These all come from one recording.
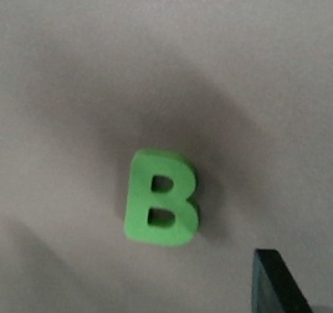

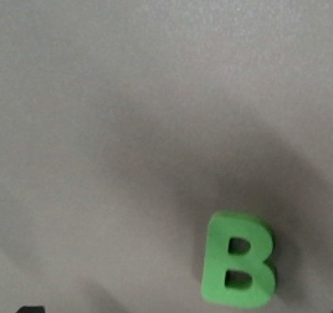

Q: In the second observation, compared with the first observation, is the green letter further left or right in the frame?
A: right
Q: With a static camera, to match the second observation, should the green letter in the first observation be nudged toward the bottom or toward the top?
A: toward the bottom
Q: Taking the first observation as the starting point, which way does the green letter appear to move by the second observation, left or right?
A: right
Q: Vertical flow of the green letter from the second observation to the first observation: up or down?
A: up
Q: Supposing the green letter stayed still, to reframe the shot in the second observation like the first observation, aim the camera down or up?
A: down
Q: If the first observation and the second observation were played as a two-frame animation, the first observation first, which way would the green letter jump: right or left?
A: right
